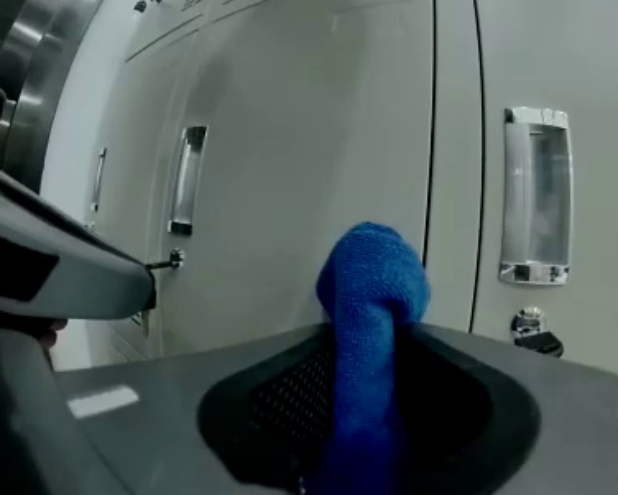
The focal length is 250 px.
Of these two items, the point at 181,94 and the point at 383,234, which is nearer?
the point at 383,234

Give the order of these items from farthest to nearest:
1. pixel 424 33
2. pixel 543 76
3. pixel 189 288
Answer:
1. pixel 189 288
2. pixel 424 33
3. pixel 543 76

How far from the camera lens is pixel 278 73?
183 millimetres

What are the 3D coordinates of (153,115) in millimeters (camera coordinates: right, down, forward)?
(-212, -158, 287)

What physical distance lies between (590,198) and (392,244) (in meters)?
0.124

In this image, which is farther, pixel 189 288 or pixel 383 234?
pixel 189 288

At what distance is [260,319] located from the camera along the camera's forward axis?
0.651 ft

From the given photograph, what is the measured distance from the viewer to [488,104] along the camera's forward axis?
10.5cm

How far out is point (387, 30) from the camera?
0.134m

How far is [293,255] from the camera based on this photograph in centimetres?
17.9

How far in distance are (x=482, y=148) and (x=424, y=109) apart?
4.5 centimetres

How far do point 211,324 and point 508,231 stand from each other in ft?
0.802

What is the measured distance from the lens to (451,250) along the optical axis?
4.94 inches

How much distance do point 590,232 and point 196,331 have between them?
1.044 feet

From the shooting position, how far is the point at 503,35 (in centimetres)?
9.2

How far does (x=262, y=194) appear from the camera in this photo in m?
0.192

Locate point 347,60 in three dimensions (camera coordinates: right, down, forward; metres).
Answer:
(0.022, -0.138, 0.151)

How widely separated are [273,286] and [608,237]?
223 millimetres

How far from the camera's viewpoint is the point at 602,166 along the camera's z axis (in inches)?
2.87

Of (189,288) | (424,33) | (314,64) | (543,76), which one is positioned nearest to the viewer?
(543,76)

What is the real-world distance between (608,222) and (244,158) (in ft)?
0.859

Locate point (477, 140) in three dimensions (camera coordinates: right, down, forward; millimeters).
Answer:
(96, -61, 112)

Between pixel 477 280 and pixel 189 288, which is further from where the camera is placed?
pixel 189 288
